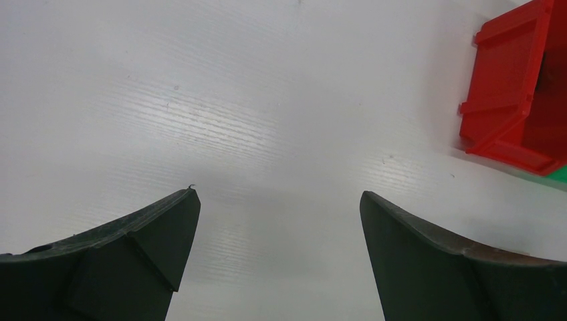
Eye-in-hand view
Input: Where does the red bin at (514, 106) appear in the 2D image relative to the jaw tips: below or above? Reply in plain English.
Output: In the 2D image, the red bin at (514, 106) is above the jaw tips.
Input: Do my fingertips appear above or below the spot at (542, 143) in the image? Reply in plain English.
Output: The fingertips appear below the spot at (542, 143) in the image.
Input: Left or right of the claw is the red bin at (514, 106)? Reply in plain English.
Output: It's right for the red bin.
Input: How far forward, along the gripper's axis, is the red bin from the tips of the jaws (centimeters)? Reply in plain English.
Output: Around 13.7 cm forward.
